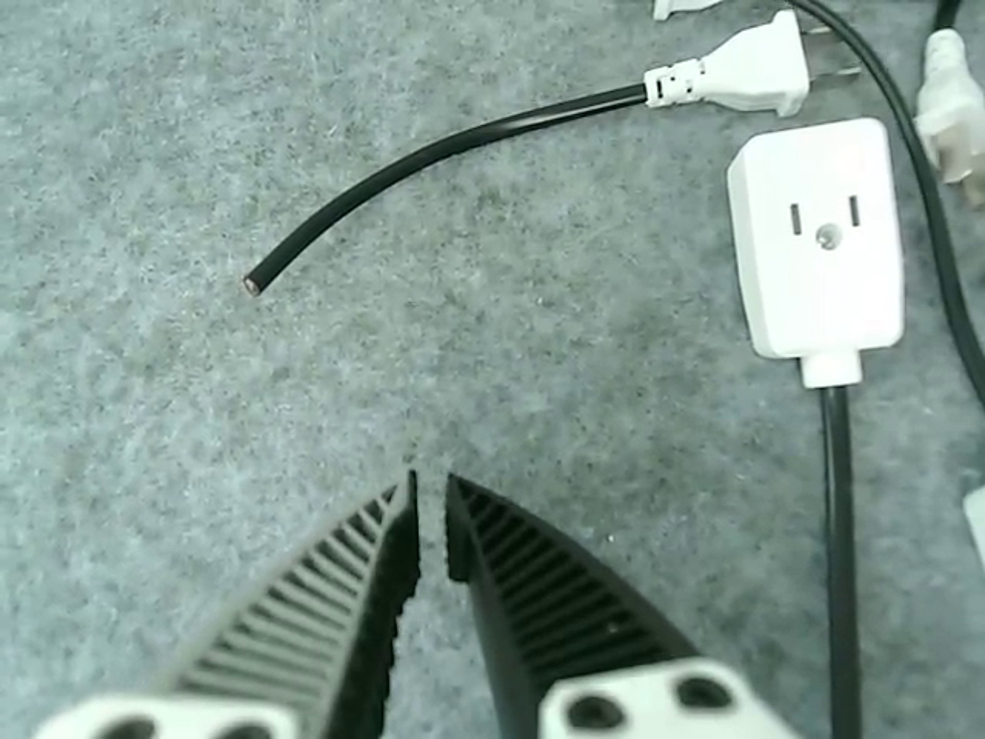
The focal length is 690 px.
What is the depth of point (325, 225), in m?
0.177
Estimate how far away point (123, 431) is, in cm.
18.7
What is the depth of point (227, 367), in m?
0.188
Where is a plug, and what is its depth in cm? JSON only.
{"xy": [811, 196], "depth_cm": 15.2}
